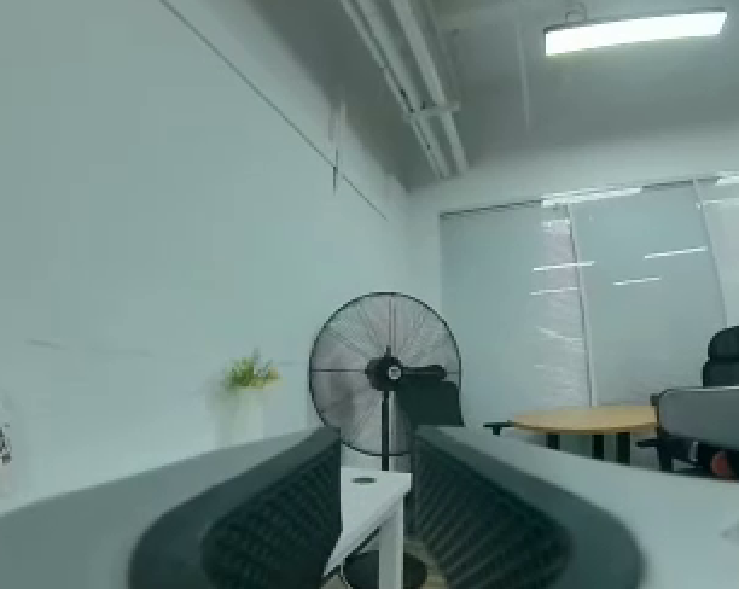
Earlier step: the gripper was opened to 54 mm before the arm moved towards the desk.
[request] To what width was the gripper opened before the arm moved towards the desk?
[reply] The gripper was opened to 54 mm.
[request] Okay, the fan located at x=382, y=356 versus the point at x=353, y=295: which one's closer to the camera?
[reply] fan located at x=382, y=356
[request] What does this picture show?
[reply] It shows an office-like room seen past two dark gripper fingers, with a large black standing fan, a plant by a pale wall, a round wooden-topped table and dark chairs.
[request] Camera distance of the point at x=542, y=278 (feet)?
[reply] 8.8
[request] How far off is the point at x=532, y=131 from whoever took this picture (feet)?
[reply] 9.4
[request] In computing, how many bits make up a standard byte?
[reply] A standard byte is made up of eight bits.
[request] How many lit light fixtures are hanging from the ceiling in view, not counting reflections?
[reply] Just one.
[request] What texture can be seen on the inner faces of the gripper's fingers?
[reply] They have a dark, ridged, grid-like texture.
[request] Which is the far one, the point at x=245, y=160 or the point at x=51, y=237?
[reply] point at x=245, y=160
